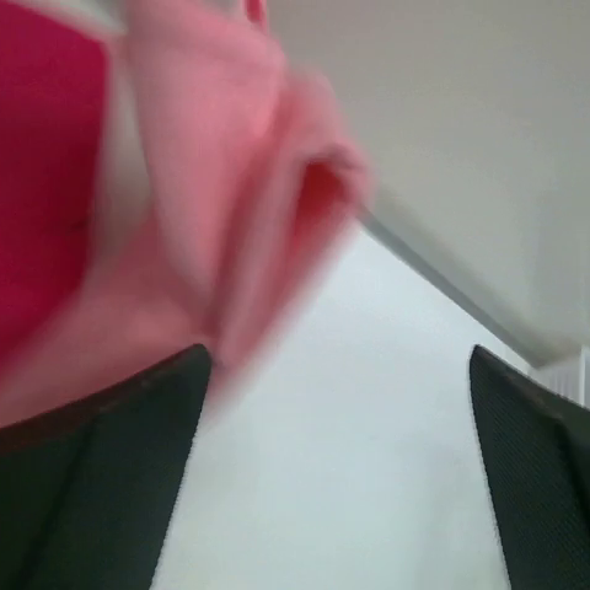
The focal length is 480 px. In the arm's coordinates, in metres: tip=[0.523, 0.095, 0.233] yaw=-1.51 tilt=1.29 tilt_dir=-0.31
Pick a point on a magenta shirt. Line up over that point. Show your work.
Magenta shirt: pixel (23, 160)
Going straight down, the gripper lands at: (76, 377)
Gap right in the image ≈ -0.045 m
Gap up in the image ≈ 0.110 m
Image right, in the arm's axes = (cos(yaw), sin(yaw)) = (cos(-1.51), sin(-1.51)) = (0.061, -0.998)
Image up, in the arm's axes = (-sin(yaw), cos(yaw)) = (0.998, 0.061)
Move = gap right × image right + gap up × image up = -0.045 × (0.061, -0.998) + 0.110 × (0.998, 0.061) = (0.107, 0.052) m
Target = tip + move = (0.523, 0.095) + (0.107, 0.052) = (0.630, 0.147) m
Length of the move = √(0.107² + 0.052²) = 0.119 m
Lined up before the move (within 0.02 m)? 0.119 ≥ 0.02, so no
